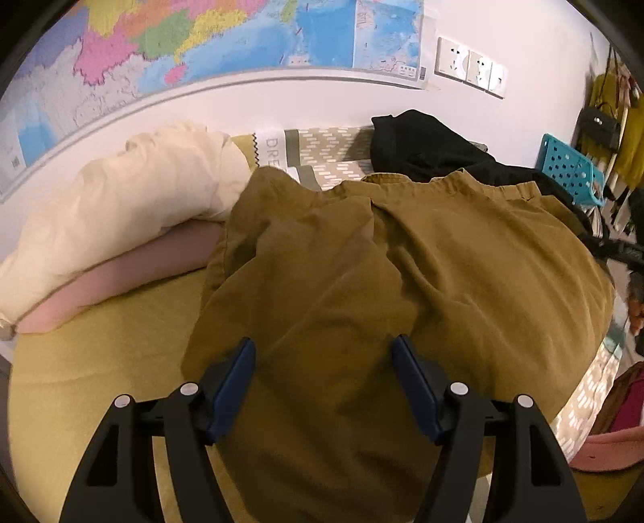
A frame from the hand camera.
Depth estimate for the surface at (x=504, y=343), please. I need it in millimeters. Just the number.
99

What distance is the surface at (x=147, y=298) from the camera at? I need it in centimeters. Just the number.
17.8

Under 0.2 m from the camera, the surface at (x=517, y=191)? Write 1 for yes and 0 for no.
0

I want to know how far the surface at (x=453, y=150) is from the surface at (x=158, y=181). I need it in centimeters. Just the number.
43.2

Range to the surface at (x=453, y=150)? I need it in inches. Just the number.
13.8

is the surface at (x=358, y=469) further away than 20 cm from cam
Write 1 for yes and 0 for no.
0

